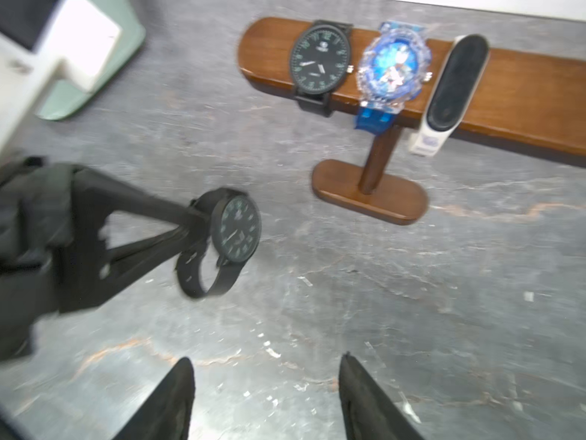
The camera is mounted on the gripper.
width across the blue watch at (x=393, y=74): 3.7 cm
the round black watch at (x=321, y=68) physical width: 4.1 cm
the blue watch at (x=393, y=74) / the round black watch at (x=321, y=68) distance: 4.5 cm
